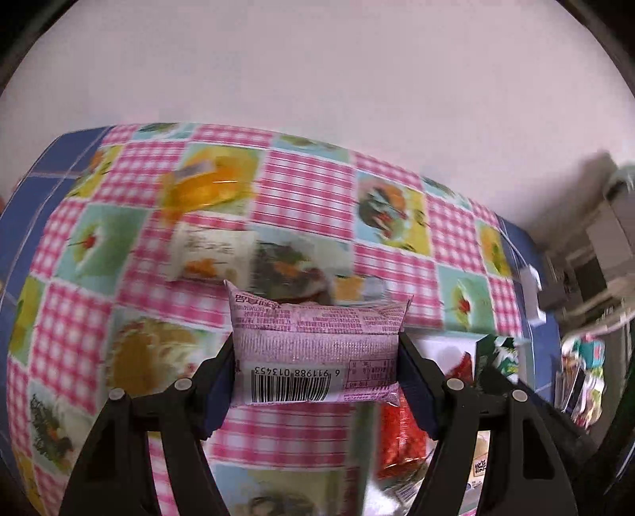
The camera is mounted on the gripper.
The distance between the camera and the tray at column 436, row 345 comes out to 25.3 cm.
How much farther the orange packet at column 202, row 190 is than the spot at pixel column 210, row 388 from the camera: 16.2 cm.
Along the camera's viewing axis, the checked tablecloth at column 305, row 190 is 30.2 cm out.
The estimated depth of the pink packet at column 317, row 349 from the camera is 9.3 cm.
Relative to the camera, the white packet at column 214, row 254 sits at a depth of 22.0 cm.
